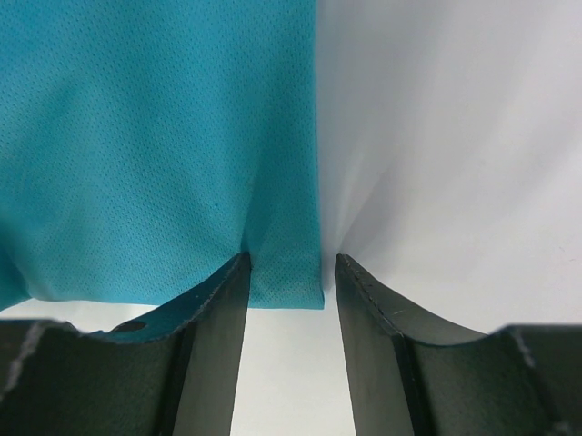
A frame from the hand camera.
What's the distance from my viewpoint to point (520, 267), in centimetres? Digits only.
14.4
Is point (531, 300) more distant from the camera than 7.1 centimeters? Yes or no?
yes
What's the range from the camera to point (274, 191), in centimetres? Digits only.
13.3
Compute the norm of the vector from point (504, 414) to point (520, 267). Report lengths in centimetres. Digits only.
12.8
Tell me the distance between point (221, 286) and point (531, 300). Report lengths in centimetres. Digits only.
13.0
How much distance separates the camera from point (221, 286), in centimetres? Digits only.
10.4
If I'm looking through this camera, how far away is point (504, 414), in centimetres? Digits only.
3.6
